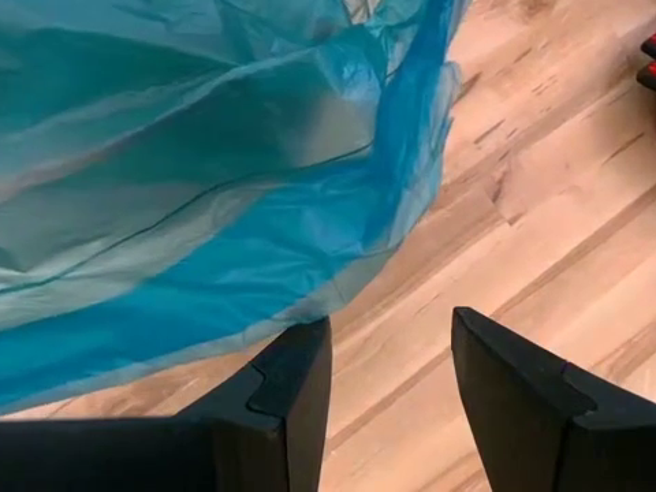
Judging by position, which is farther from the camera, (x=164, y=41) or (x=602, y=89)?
(x=602, y=89)

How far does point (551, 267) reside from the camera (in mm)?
350

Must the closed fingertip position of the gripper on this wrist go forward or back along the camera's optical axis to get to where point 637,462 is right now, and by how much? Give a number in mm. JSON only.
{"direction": "back", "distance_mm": 64}

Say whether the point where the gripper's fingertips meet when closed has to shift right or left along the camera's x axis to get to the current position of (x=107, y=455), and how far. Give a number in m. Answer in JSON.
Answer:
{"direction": "left", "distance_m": 0.034}

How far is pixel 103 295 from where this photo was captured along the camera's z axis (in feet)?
0.962

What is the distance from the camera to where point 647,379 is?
338 millimetres

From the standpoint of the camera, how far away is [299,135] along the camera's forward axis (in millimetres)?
307

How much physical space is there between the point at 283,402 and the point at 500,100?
1.243 ft

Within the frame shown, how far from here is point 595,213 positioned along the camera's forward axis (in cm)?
36.2

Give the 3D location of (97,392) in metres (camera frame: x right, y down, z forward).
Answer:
(-0.154, 0.098, 0.303)

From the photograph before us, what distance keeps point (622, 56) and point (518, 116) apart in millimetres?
130

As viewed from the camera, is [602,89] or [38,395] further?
[602,89]

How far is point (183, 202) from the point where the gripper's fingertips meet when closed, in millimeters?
233

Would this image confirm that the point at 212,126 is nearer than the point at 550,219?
Yes

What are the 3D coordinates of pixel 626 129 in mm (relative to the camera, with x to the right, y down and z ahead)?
(269, -105, 380)

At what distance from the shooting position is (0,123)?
290 millimetres

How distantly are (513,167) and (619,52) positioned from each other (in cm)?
16.7

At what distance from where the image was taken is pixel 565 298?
13.61 inches

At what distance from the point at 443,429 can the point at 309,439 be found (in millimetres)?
275

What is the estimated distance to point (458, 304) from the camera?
33.7cm

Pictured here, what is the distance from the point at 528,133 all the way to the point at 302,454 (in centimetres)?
37.0

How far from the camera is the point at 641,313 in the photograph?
0.348 m

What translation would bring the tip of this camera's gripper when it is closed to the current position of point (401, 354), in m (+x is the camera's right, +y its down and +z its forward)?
(0.038, 0.061, 0.218)

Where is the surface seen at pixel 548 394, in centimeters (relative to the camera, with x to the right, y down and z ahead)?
(3.2, 2.1, 6.1)

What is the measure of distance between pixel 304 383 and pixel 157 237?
0.842 feet
